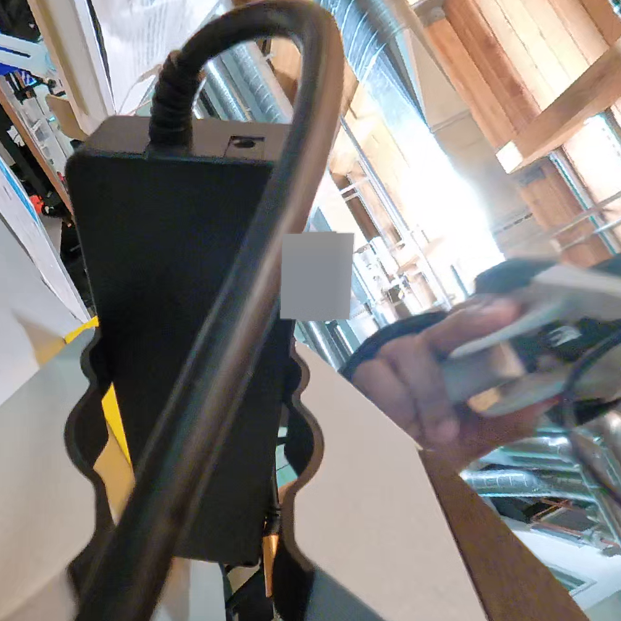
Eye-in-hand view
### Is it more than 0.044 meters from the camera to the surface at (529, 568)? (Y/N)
Y.

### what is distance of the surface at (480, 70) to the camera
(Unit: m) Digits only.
3.9

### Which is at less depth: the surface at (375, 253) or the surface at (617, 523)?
surface at (617, 523)

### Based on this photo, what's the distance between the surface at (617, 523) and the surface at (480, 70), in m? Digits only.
2.9

